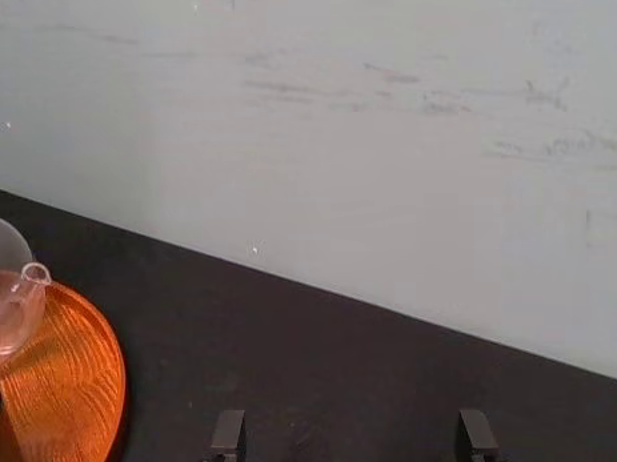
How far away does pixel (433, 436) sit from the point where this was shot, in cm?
roughly 31.6 cm
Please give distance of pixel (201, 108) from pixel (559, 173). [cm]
roughly 27.4 cm
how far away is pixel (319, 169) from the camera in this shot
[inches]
roughly 16.1 in
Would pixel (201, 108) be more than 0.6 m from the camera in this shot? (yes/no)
no
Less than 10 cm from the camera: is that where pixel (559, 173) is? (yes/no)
no
